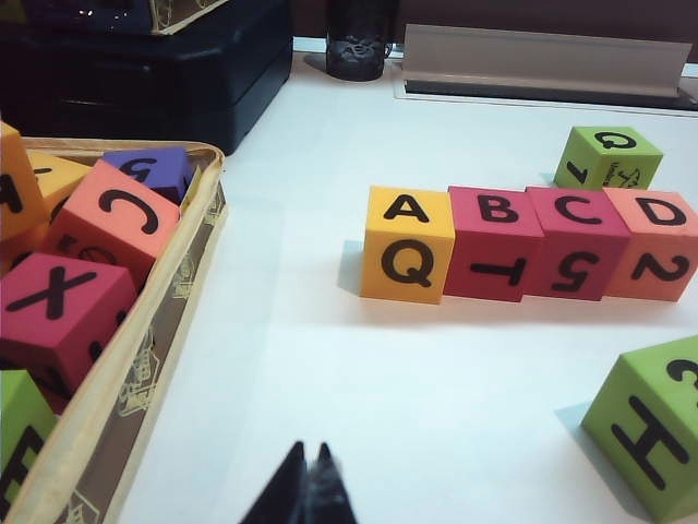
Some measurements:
The picture puts point (280, 225) at a depth of 36 cm.
The depth of point (72, 69) exceeds that of point (635, 252) by 8 cm.
Point (680, 124) sits 56 cm from the camera.
Looking through the camera, point (530, 239) is about 28 cm away.
Between point (180, 233) and point (622, 164), the one that lies farther from the camera is point (622, 164).
The direct distance between point (635, 252) and point (280, 225) works out to 23 cm.
The segment joining point (180, 233) and point (622, 164) has a length of 32 cm.
